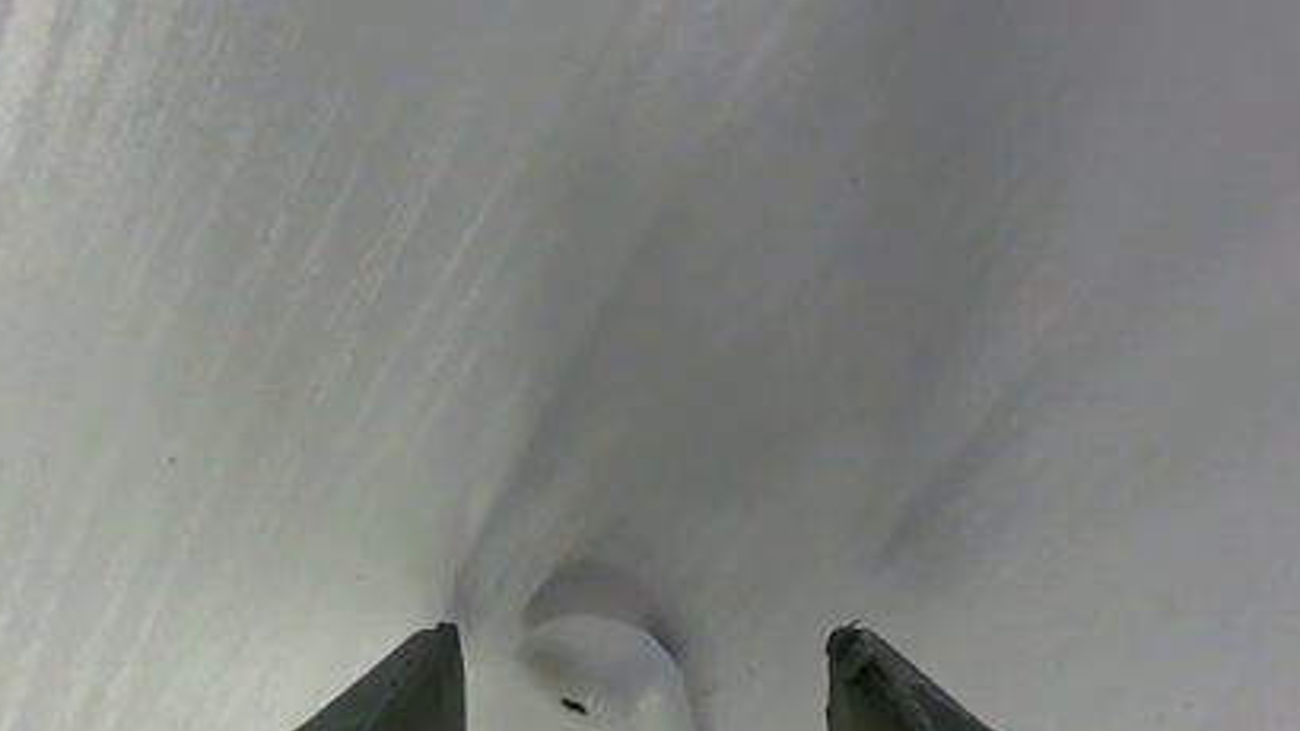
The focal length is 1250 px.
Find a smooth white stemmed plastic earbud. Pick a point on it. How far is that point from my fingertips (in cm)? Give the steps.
Where the fingertips would meet: pixel (645, 653), depth ≈ 14.9 cm
Smooth white stemmed plastic earbud: pixel (592, 665), depth ≈ 15.8 cm
Forward = object depth − fingertip depth = 15.8 − 14.9 = 0.9 cm
Right of the fingertips ≈ -0.7 cm
Down from the fingertips ≈ 0.3 cm
Straight-line distance = √(forward² + right² + down²) = √(0.9² + (-0.7)² + 0.3²) = 1.2 cm
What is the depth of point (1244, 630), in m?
0.167
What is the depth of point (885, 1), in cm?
11.9
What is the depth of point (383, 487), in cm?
14.4
